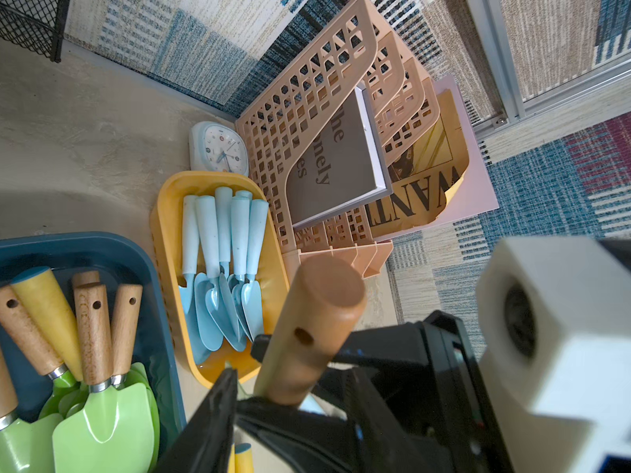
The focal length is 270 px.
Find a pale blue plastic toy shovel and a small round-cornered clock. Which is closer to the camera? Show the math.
Pale blue plastic toy shovel: pixel (190, 235), depth ≈ 34.2 cm
Small round-cornered clock: pixel (217, 145), depth ≈ 39.8 cm
Compare the depths: 34.2 < 39.8
Closer: pale blue plastic toy shovel
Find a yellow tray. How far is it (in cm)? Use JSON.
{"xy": [198, 183], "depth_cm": 34.4}
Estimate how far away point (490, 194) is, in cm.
42.7
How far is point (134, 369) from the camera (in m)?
0.271
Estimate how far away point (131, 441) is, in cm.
23.8
